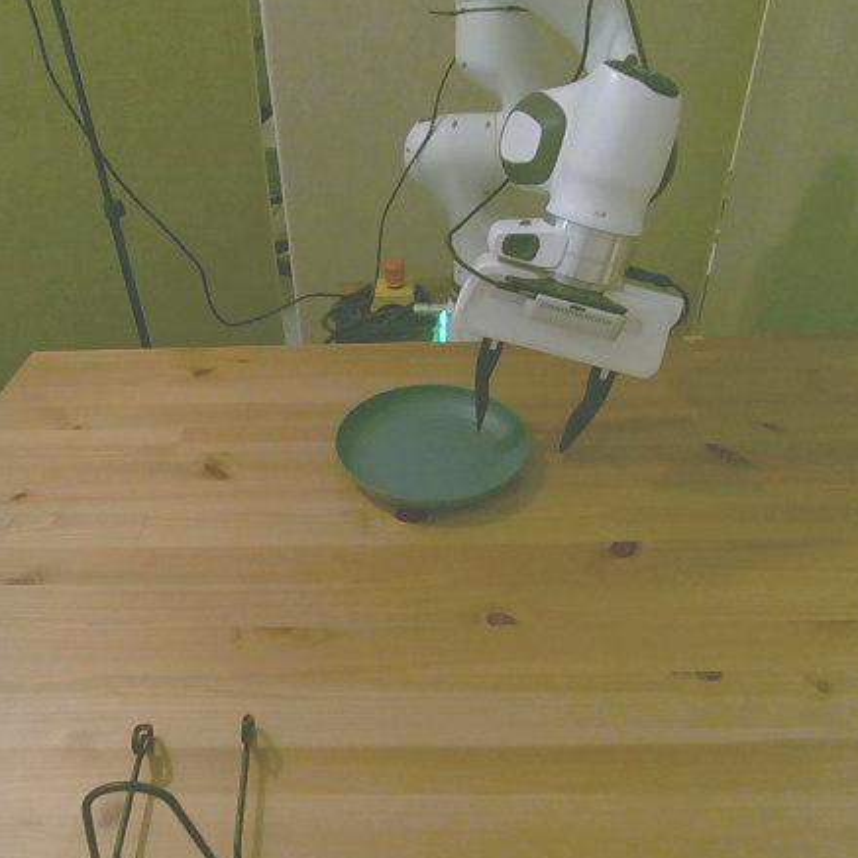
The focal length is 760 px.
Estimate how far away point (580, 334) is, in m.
0.698
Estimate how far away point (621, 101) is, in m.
0.600
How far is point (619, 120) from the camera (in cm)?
60.3
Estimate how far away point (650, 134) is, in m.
0.604
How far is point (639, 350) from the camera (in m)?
0.695
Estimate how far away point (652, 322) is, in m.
0.683
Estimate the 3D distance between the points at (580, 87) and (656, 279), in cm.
18.1
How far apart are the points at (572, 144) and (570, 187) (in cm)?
3.5
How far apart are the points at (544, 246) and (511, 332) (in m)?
0.090
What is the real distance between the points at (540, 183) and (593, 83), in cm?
9.2
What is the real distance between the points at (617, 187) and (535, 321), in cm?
13.8
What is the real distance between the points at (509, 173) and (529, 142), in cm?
4.2
